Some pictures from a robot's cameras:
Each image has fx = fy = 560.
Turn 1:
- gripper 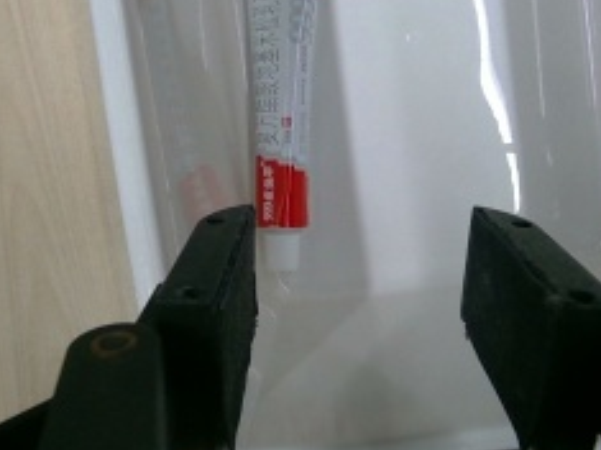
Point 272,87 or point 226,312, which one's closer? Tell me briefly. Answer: Point 226,312 is closer to the camera.
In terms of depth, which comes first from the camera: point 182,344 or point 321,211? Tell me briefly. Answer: Point 182,344 is closer.
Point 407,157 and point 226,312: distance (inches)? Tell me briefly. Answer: It comes to 7.1 inches.
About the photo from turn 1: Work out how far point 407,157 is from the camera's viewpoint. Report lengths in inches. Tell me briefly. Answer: The camera is 9.6 inches from point 407,157.
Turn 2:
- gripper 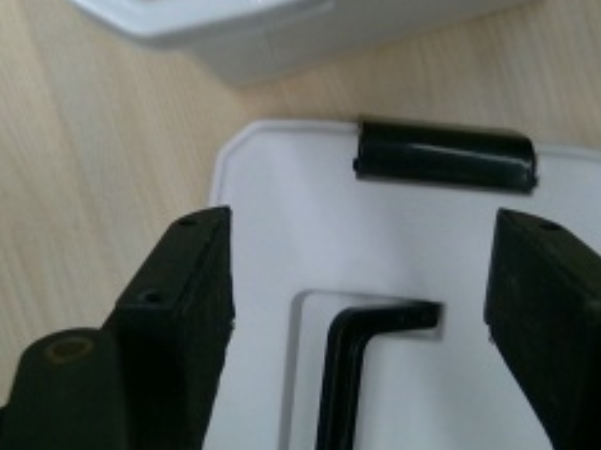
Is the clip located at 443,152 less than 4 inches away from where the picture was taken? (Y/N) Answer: N
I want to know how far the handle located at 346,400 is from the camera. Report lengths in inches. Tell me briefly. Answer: Looks like 8.2 inches.
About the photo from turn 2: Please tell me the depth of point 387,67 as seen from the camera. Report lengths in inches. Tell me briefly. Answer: That's 9.2 inches.
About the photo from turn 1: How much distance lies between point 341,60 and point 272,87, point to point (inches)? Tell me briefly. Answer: Straight line: 1.4 inches.
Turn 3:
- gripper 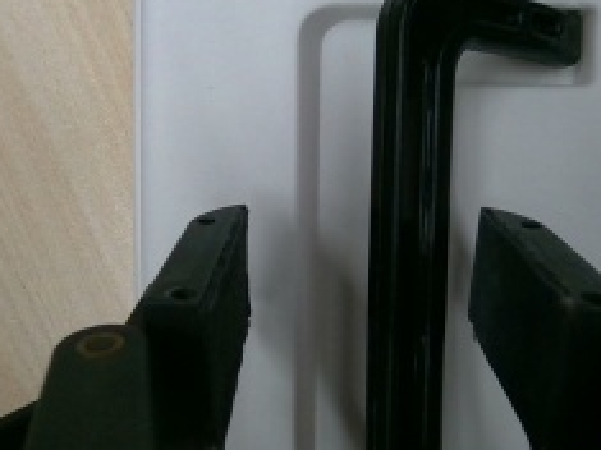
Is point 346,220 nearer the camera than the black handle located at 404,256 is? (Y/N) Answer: N
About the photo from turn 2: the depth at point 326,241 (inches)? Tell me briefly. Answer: It's about 8.4 inches away.
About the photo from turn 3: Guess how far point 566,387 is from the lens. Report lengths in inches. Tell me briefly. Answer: Maybe 2.8 inches.
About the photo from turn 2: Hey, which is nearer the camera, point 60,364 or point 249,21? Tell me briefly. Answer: point 60,364
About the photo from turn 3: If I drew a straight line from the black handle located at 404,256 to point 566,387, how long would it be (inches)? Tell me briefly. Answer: Just about 1.0 inches.
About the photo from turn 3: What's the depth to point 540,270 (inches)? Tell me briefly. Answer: Depth: 3.0 inches.
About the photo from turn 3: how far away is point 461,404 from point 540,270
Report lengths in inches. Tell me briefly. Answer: Roughly 1.6 inches in a straight line.
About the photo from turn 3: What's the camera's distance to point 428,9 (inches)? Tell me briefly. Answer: That's 3.2 inches.
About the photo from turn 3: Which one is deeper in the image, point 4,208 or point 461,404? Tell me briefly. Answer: Point 4,208 lies farther out.
